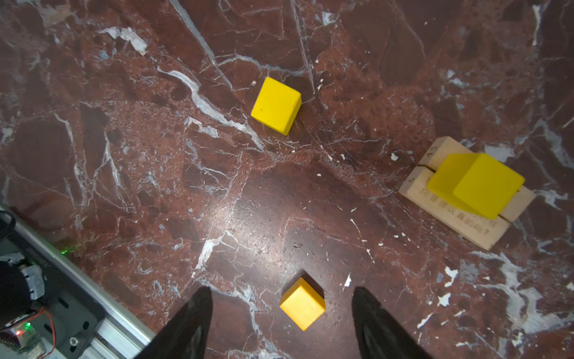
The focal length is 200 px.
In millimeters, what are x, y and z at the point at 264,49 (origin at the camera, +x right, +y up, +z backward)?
(-14, 111, -181)

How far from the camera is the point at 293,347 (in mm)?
204

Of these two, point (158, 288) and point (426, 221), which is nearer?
point (426, 221)

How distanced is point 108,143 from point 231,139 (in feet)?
0.446

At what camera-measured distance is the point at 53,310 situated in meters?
0.229

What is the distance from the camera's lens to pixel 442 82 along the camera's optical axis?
164 millimetres

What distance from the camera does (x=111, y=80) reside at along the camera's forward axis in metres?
0.205

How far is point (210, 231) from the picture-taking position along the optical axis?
0.673ft

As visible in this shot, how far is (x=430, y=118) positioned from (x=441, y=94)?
19mm

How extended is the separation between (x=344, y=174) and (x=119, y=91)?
23.6 centimetres

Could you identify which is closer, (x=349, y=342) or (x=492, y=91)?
(x=492, y=91)

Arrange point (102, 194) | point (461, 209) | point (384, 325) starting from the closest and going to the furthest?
point (384, 325), point (461, 209), point (102, 194)

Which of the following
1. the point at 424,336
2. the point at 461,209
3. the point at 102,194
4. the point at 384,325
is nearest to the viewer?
the point at 384,325

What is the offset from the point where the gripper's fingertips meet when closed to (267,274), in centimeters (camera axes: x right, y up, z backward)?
(-1.1, -3.7, -10.7)

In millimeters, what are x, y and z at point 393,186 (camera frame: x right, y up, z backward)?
(99, -4, -177)

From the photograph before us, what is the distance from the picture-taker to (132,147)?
0.209 m

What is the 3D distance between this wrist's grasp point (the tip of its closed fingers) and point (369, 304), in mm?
40

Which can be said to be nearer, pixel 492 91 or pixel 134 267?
pixel 492 91

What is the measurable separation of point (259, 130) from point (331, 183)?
8.1 cm

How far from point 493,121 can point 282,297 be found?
228 millimetres

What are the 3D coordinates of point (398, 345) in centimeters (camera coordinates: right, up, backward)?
(3.6, -4.6, -6.1)

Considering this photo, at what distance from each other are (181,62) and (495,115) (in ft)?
0.901

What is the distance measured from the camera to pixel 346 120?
177 millimetres

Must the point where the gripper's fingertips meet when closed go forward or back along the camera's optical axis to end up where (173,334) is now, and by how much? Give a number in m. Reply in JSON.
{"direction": "back", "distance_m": 0.028}

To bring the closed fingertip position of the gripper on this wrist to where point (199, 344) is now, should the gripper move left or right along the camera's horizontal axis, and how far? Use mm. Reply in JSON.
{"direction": "left", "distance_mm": 32}

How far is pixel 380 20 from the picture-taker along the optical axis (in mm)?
166

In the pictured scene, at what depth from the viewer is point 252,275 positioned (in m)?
0.203
